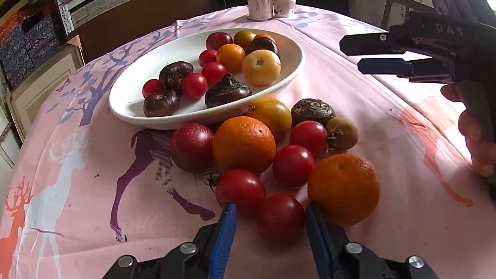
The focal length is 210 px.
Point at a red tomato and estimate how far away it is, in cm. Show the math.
Pixel: (280, 217)
Edges: (264, 240), (296, 199)
Span in pixels = sqrt((296 - 264)**2 + (240 - 199)**2) = 52 px
True span ~ 3.0 cm
Distance = focal length * true span / span in pixels = 210 * 3.0 / 52 = 12.1 cm
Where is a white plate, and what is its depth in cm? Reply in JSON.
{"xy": [138, 107], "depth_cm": 22.2}
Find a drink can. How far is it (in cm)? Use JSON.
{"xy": [260, 4], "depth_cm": 44.4}
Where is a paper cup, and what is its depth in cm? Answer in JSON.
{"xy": [284, 0], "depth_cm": 45.0}
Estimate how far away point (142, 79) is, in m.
0.260
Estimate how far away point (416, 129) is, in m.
0.190
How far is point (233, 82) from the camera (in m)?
0.191
